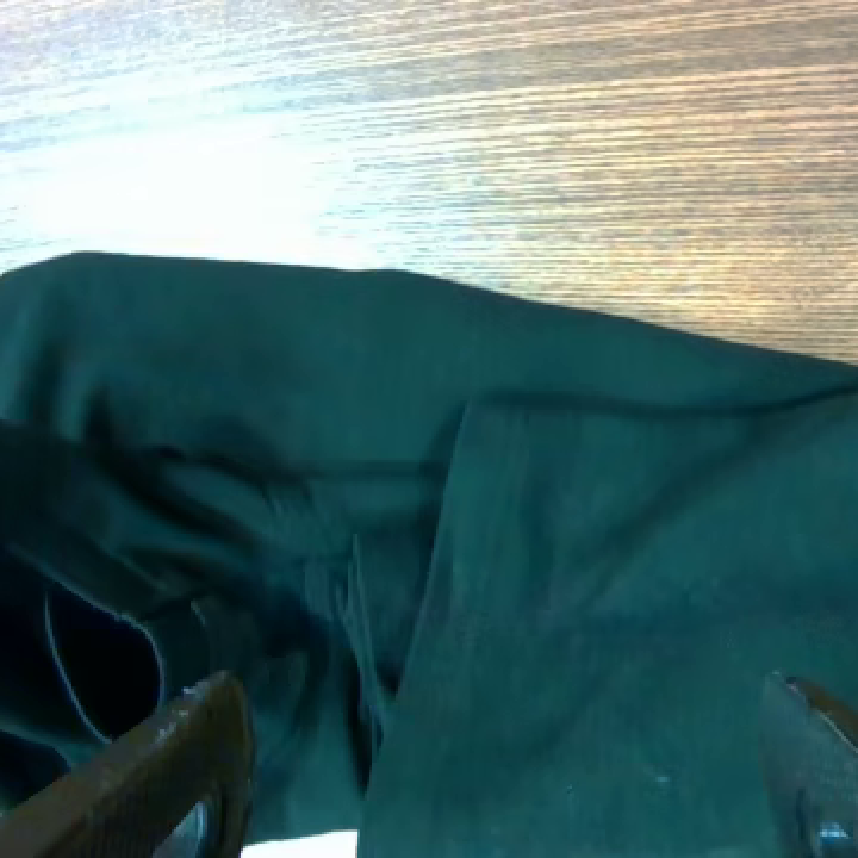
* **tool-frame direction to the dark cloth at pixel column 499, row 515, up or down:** down
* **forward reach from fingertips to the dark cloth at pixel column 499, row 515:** 5 in
